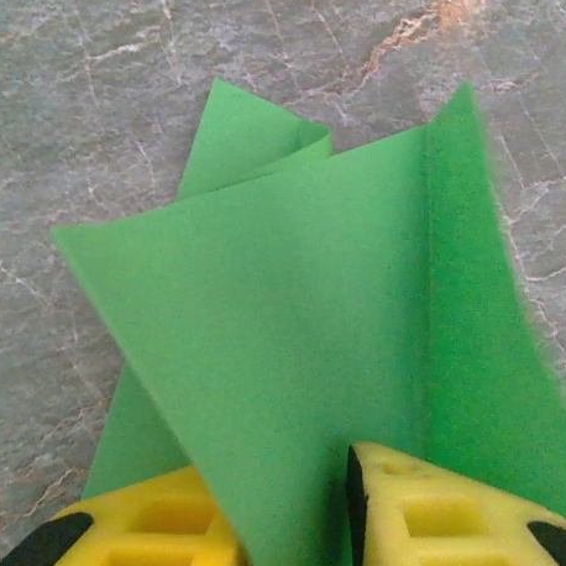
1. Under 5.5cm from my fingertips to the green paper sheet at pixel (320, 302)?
yes
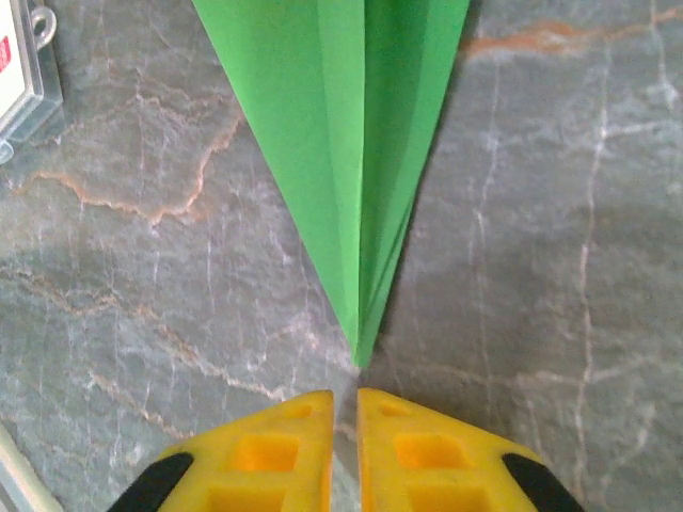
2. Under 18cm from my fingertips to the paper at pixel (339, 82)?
yes
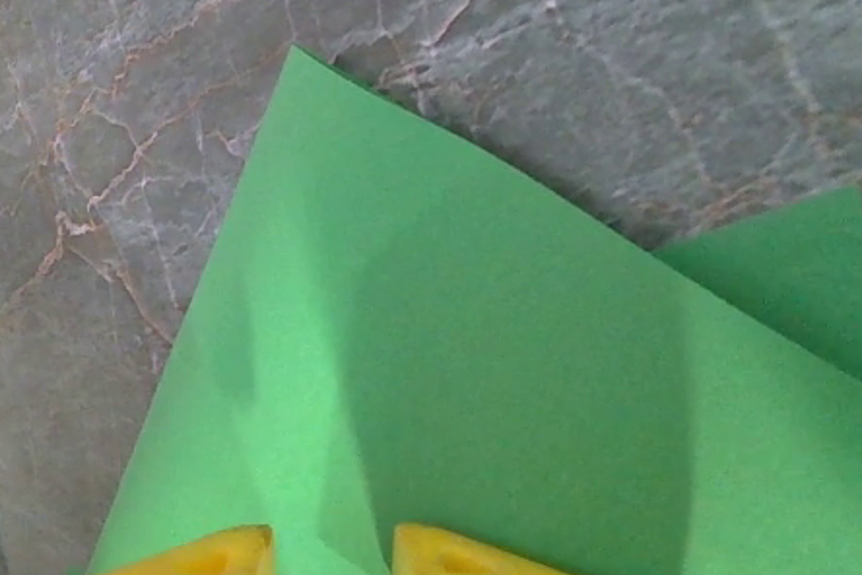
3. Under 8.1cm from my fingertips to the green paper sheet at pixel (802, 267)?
yes
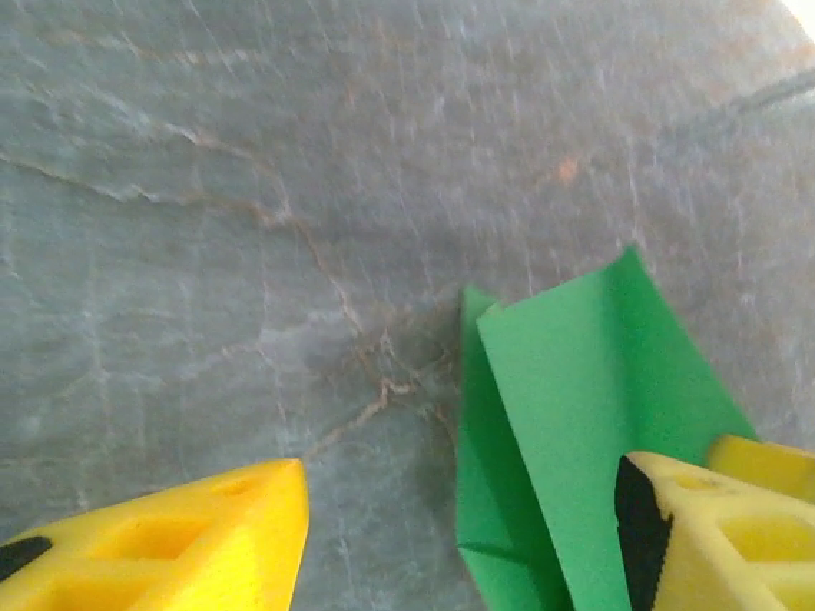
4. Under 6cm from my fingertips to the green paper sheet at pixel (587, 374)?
no
